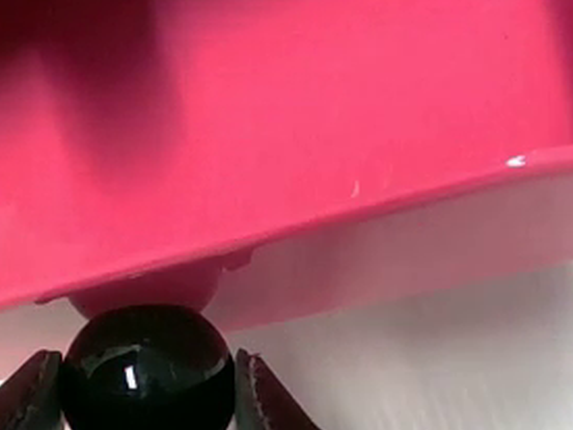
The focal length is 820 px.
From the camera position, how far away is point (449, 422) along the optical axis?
0.205 meters

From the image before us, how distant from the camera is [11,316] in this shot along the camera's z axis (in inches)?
5.28

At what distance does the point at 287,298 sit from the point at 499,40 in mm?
57

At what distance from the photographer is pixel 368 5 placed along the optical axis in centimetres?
15.9

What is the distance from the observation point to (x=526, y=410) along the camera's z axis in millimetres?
200

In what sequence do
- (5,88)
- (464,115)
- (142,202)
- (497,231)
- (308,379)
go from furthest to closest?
(308,379) > (5,88) > (142,202) > (464,115) > (497,231)

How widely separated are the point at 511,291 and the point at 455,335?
1.7cm

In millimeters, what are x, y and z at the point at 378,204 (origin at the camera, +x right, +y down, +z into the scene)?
(12, -1, 109)

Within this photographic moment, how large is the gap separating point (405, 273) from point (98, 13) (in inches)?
3.82

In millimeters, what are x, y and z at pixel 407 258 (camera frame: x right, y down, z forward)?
(18, 7, 128)

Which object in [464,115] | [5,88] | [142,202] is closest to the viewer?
[464,115]

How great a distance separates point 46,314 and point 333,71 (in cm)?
7.0

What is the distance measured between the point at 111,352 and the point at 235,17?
0.078 metres

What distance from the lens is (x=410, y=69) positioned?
0.501 feet

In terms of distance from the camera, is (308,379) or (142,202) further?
(308,379)

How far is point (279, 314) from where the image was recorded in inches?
5.90

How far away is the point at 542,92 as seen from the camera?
141mm

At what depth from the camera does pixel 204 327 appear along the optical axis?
13.6cm

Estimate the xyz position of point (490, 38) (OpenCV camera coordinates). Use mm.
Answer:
(35, -30, 147)

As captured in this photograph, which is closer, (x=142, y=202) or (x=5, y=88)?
(x=142, y=202)

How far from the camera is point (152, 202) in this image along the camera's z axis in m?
0.169

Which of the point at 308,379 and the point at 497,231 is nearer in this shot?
the point at 497,231

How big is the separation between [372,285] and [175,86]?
0.065 metres
